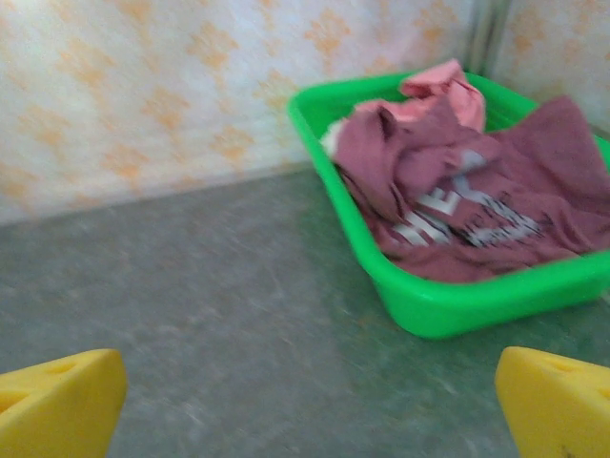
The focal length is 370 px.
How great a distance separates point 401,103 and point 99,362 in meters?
0.499

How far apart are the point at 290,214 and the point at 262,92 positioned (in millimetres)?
169

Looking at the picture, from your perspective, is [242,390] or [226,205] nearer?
[242,390]

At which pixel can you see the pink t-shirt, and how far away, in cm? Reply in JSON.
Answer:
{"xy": [442, 87], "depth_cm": 44.7}

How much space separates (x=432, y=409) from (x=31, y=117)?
0.516 meters

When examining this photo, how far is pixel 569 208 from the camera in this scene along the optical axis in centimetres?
32.5

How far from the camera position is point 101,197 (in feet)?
1.645

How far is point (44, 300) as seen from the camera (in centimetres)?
35.8

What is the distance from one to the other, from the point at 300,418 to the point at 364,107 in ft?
1.209

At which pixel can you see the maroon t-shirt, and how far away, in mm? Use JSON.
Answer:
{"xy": [496, 209], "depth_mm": 328}

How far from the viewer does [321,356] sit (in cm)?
29.6

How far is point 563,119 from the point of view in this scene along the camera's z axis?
352mm

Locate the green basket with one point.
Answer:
(448, 310)

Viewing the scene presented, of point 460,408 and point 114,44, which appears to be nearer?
point 460,408

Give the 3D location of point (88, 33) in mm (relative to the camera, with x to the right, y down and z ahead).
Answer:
(-239, -208, 399)

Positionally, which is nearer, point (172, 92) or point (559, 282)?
point (559, 282)

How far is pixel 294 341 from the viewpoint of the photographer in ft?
1.013

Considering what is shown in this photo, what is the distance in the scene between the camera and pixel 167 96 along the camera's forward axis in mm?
457

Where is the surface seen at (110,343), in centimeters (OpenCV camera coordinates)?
(-17.0, 10.0, 31.6)

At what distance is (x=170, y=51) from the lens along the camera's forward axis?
0.428 meters
